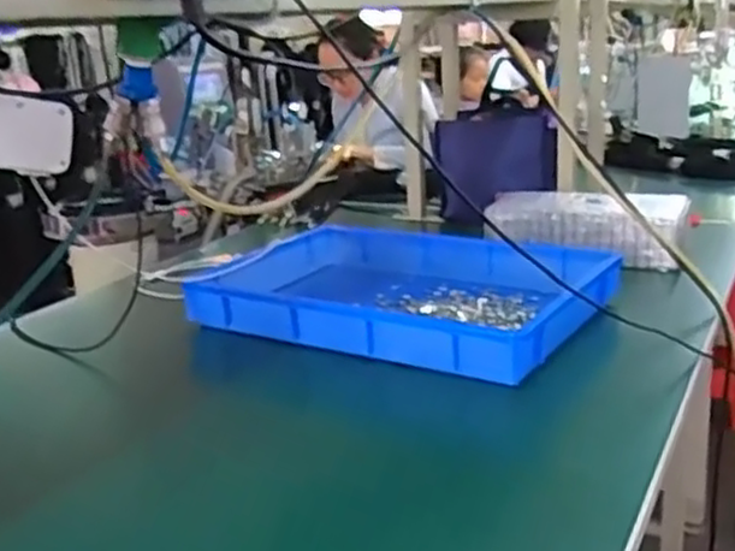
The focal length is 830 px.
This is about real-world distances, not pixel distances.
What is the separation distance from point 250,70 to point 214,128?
0.582ft

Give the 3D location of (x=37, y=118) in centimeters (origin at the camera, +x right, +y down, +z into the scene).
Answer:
(-35.3, -16.8, 90.0)

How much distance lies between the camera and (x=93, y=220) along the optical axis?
1817mm

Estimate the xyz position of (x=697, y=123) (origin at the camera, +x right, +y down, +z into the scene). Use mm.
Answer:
(929, -429, 2318)

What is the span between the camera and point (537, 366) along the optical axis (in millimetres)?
1004

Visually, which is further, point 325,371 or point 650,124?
point 650,124

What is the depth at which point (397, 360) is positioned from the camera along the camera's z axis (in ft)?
3.321

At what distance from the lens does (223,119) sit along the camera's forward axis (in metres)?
2.140

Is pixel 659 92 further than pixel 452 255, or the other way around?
pixel 659 92

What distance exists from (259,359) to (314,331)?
0.124 metres

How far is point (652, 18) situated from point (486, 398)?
186.1 centimetres

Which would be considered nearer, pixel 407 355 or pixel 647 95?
pixel 407 355

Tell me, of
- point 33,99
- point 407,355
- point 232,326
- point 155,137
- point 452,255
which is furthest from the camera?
point 452,255

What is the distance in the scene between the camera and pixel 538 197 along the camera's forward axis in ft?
4.624

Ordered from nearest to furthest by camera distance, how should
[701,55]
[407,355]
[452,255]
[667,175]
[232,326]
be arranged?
1. [407,355]
2. [232,326]
3. [452,255]
4. [667,175]
5. [701,55]

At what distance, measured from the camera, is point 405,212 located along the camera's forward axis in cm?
169.9

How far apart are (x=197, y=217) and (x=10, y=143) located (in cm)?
117.6

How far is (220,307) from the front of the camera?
3.834 feet

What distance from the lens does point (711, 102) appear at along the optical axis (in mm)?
2316

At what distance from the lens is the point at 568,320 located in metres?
1.018

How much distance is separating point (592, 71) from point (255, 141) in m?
0.869

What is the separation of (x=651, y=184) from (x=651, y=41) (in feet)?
2.132

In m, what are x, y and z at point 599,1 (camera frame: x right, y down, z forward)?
(0.446, -0.525, 1.583)
